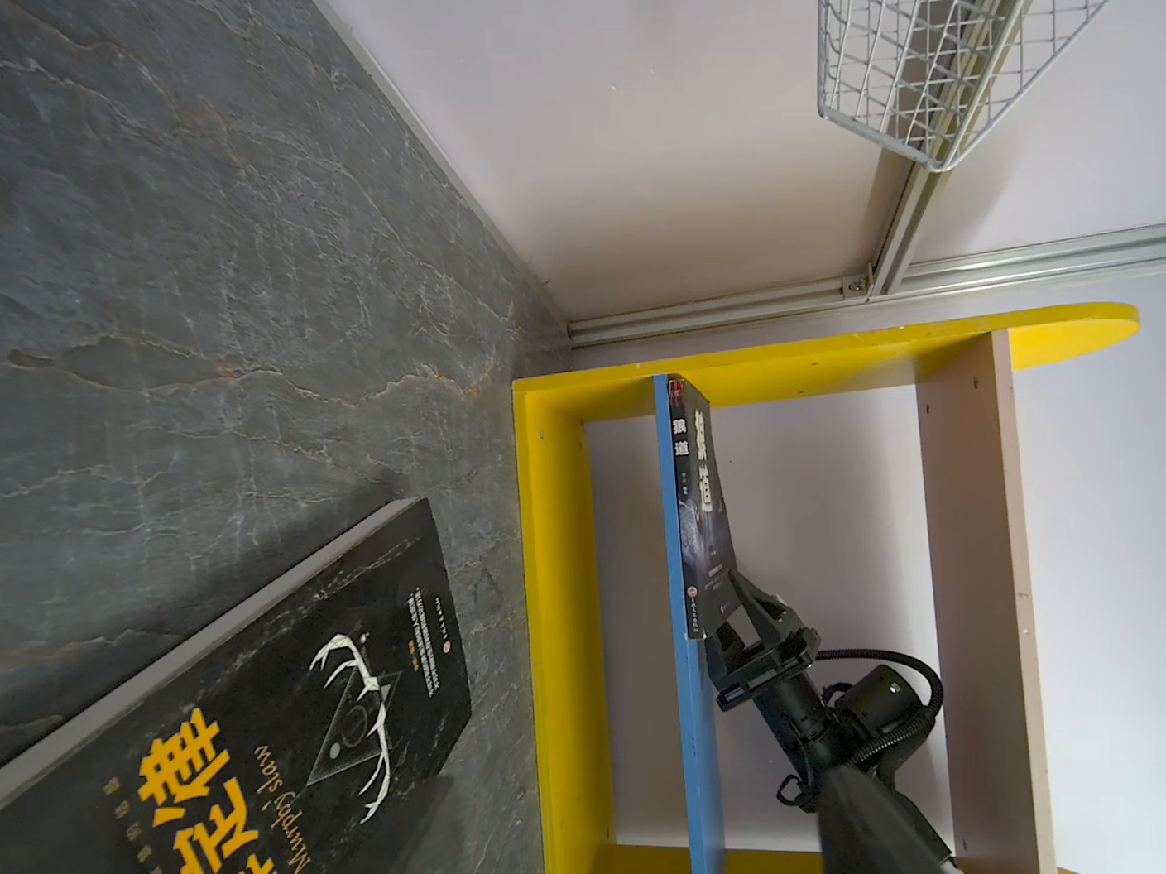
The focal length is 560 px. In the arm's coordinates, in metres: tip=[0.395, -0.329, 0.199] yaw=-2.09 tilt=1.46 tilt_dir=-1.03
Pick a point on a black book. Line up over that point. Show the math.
Black book: pixel (134, 860)
Spot straight below the gripper: (627, 812)
Gap right in the picture ≈ 0.054 m (as if seen from straight overhead; perspective puts the point's pixel left of the landing spot)
Gap up in the picture ≈ -0.001 m
Picture right, in the arm's axes = (cos(yaw), sin(yaw)) = (cos(-2.09), sin(-2.09)) = (-0.496, -0.868)
Picture up, in the arm's axes = (-sin(yaw), cos(yaw)) = (0.868, -0.496)
Move = gap right × picture right + gap up × picture up = 0.054 × (-0.496, -0.868) + (-0.001) × (0.868, -0.496) = (-0.028, -0.046) m
Target = tip + move = (0.395, -0.329) + (-0.028, -0.046) = (0.367, -0.375) m
Length of the move = √((-0.028)² + (-0.046)²) = 0.054 m
Already lined up (within 0.02 m)? 0.054 ≥ 0.02, so no
